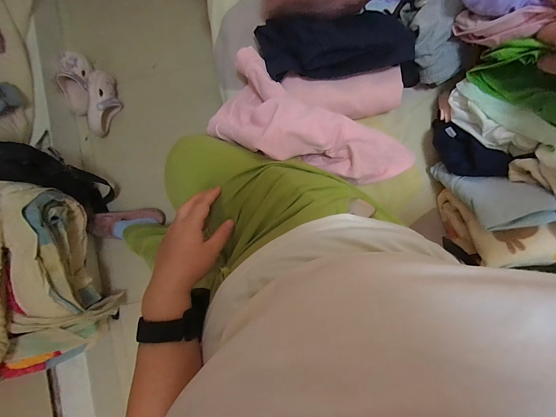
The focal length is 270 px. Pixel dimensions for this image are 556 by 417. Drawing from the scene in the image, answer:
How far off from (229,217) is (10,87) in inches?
34.77

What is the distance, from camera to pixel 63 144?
2.914ft

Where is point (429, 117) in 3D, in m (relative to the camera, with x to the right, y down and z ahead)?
(0.301, -0.181, 0.538)

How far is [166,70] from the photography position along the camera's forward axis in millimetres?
1010

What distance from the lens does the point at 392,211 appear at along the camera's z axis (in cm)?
53.9

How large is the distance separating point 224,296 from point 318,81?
382 millimetres

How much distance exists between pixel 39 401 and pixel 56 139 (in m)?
0.774

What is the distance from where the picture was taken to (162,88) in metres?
1.002

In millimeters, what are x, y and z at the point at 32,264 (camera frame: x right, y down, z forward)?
(-579, 131, 638)

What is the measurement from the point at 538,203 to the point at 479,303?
0.402 meters

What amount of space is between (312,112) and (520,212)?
0.346 m

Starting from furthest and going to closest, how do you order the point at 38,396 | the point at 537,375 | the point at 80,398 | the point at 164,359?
1. the point at 80,398
2. the point at 38,396
3. the point at 164,359
4. the point at 537,375

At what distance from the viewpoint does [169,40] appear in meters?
1.012

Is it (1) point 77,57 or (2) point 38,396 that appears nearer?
(2) point 38,396

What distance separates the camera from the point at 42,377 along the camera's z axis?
29.69 inches

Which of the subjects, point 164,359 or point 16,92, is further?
point 16,92

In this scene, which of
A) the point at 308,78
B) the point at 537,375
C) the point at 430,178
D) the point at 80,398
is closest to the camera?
the point at 537,375

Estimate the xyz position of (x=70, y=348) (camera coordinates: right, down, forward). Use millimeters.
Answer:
(-602, 406, 784)

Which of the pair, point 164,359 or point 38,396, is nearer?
point 164,359

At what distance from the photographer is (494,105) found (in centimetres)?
43.1

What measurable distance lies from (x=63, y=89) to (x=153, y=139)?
30.7cm

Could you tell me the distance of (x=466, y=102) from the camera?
0.455 m

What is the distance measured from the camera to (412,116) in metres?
0.539
